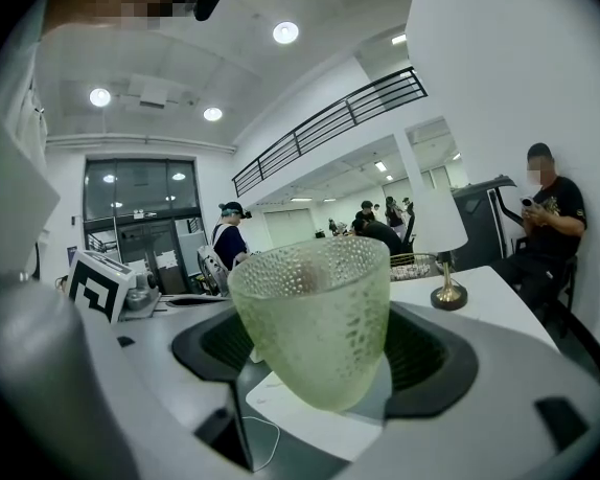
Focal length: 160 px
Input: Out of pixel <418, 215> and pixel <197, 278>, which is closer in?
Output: Pixel <418, 215>
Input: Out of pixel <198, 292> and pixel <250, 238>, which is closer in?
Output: Pixel <198, 292>
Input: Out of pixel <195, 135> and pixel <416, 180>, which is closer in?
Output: Pixel <416, 180>
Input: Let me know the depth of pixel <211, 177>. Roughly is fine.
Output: 5.0 metres
